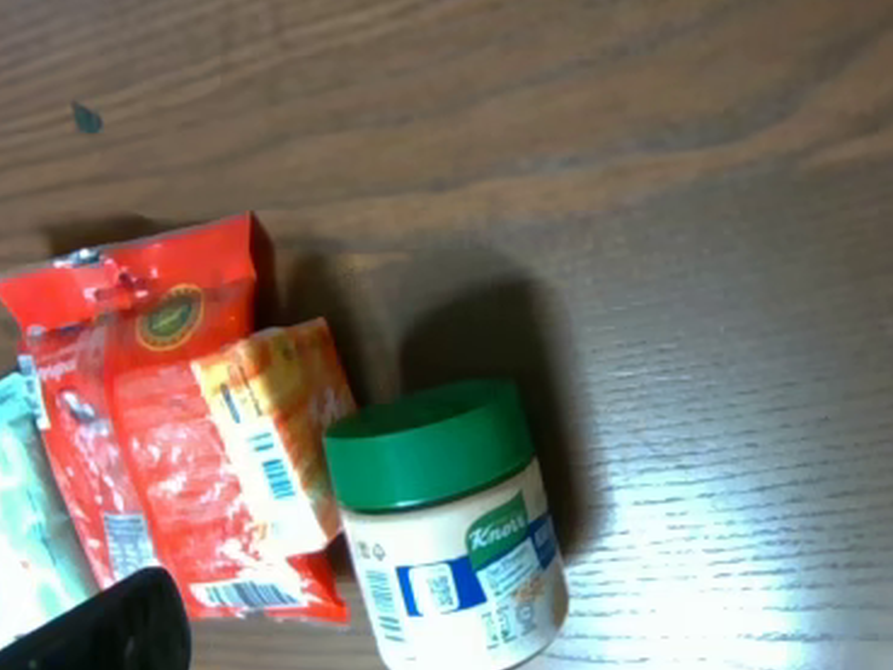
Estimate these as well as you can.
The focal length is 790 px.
**is the green-lidded jar right of the gripper? Answer in JSON.**
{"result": false}

**After the gripper moves 9.7 cm in its pointing direction, are the fingertips short of the point level with the green-lidded jar? Answer in JSON.**
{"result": true}

